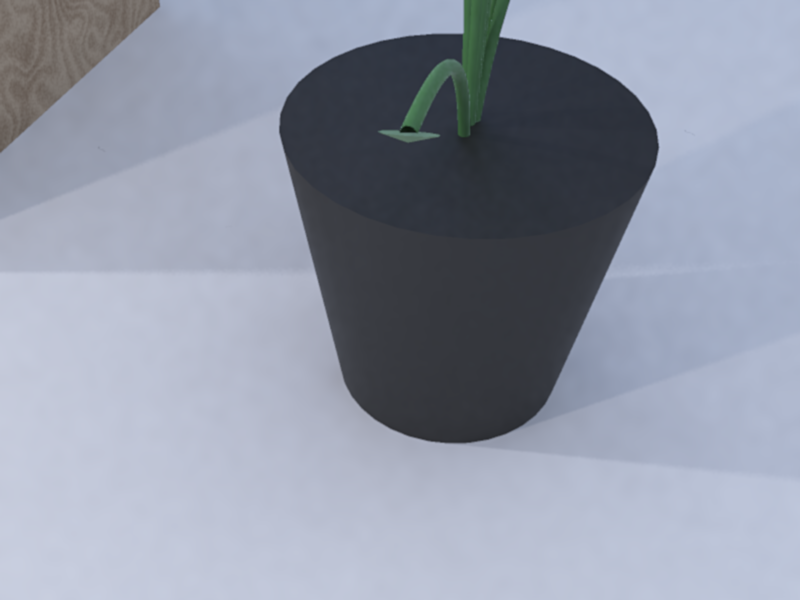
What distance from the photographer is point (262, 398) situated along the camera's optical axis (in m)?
0.384

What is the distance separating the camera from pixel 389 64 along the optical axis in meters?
0.355

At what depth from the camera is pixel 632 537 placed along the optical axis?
341 millimetres

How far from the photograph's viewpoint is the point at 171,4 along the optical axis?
24.79 inches

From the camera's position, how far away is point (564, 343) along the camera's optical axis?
13.65 inches

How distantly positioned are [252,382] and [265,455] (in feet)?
0.122

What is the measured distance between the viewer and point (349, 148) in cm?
31.4

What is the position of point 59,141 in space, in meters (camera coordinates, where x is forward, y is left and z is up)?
(0.512, 0.174, 0.081)

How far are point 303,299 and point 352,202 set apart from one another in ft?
0.458

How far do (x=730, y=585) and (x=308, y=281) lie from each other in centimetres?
21.0

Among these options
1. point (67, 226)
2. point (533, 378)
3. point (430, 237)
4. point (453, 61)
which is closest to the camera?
point (453, 61)

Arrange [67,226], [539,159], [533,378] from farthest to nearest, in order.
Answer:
[67,226], [533,378], [539,159]

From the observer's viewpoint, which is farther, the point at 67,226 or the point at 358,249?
the point at 67,226

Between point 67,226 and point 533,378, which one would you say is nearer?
point 533,378

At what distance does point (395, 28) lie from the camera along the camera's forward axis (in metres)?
0.614

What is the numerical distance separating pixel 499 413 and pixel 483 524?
1.58 inches

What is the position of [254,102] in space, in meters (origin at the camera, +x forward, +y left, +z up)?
(0.545, 0.079, 0.108)

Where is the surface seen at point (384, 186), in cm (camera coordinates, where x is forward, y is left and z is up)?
(29.9, 0.5, 3.4)

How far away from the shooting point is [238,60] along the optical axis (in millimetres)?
579

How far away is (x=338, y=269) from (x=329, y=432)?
79 millimetres

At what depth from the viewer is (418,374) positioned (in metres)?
0.339

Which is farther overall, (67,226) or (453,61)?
(67,226)

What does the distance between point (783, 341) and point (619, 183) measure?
0.155 meters
